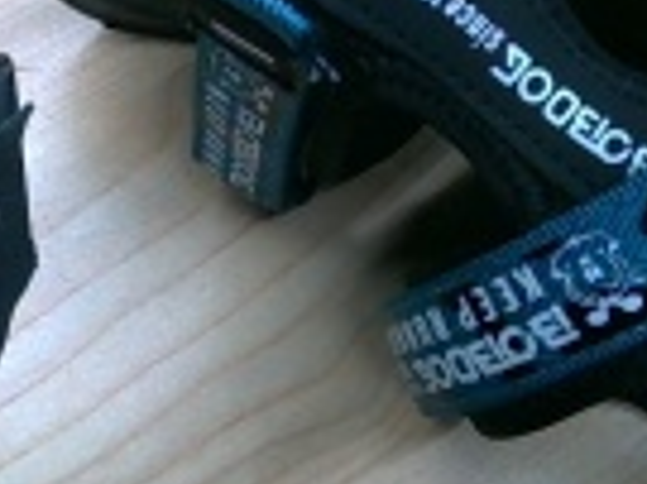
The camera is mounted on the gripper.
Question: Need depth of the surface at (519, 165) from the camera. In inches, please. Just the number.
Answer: 5.4

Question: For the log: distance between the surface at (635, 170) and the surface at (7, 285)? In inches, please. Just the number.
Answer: 3.1

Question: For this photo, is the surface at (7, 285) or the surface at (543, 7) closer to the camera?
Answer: surface at (7, 285)

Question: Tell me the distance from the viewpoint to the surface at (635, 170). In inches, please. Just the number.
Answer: 5.3

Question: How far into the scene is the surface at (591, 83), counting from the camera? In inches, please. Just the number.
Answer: 5.4

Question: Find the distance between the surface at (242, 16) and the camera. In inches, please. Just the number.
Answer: 5.1

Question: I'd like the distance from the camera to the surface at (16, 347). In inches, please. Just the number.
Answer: 7.2

